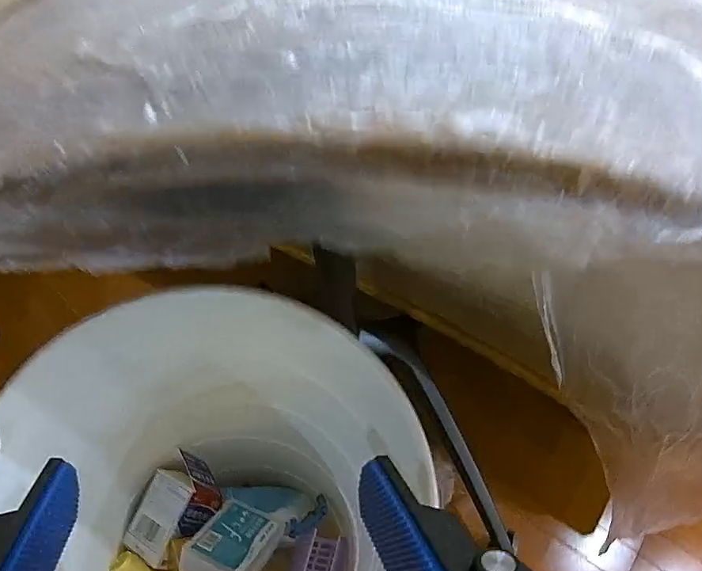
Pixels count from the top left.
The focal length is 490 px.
Query: Depth-wise, the surface at x=142, y=322 or the surface at x=16, y=218: which comes first?
Result: The surface at x=16, y=218
Query: In this picture, how far from the camera is the surface at x=281, y=152?
Result: 0.126 m
Query: Please determine whether the surface at x=571, y=442 is closer to the camera than the surface at x=111, y=147. Yes or no?
Result: No
Query: Depth of the surface at x=258, y=104 from the viewer?
Result: 0.133 m
Query: What depth would a depth sensor at the camera report for the surface at x=114, y=332?
Result: 0.299 m
